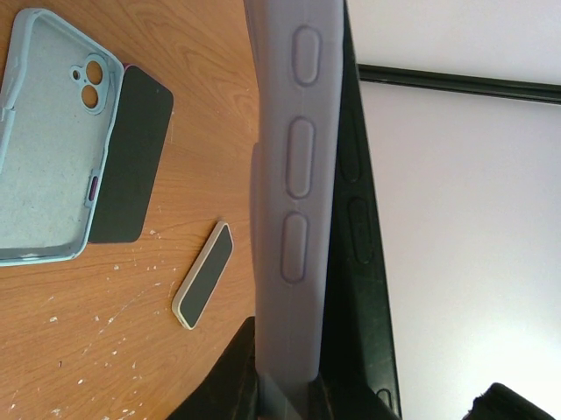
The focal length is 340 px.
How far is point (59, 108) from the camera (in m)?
0.219
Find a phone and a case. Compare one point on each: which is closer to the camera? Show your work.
Phone: pixel (194, 295), depth ≈ 46.0 cm
Case: pixel (53, 137), depth ≈ 22.0 cm
Comparison: 22.0 < 46.0
Closer to the camera: case
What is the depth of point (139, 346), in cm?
37.8
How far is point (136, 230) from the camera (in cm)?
31.8
